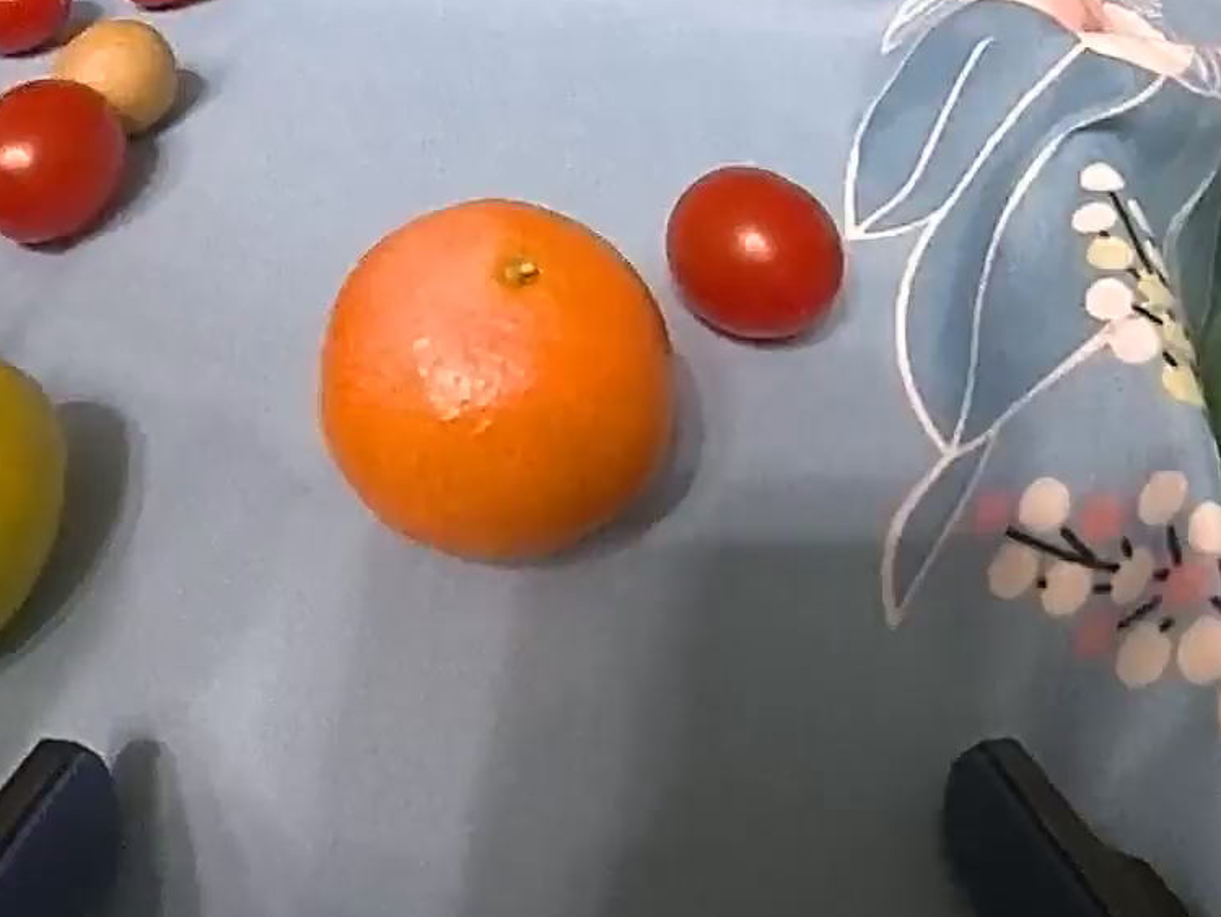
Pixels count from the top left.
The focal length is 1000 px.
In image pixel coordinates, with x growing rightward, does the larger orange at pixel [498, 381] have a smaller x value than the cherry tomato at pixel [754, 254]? Yes.
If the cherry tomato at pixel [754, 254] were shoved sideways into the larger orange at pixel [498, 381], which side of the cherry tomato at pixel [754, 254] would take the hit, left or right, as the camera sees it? Left.
